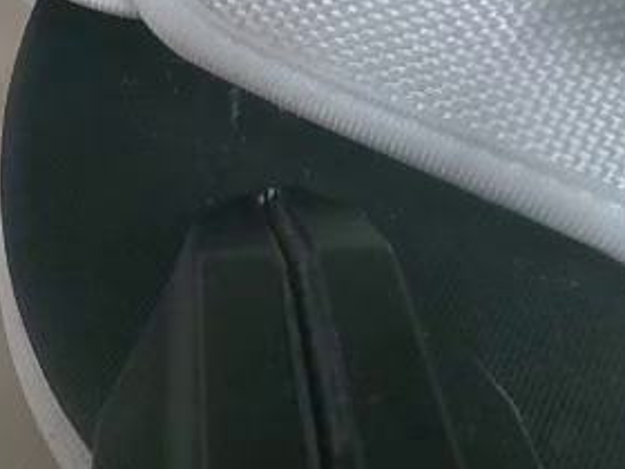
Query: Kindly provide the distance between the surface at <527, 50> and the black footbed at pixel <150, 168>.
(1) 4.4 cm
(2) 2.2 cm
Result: (1)
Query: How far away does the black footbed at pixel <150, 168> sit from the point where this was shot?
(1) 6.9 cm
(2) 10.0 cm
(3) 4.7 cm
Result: (2)
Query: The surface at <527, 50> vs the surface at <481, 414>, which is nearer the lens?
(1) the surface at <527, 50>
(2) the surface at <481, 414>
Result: (2)
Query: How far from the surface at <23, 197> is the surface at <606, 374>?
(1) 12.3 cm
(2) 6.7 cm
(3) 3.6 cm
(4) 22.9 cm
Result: (2)
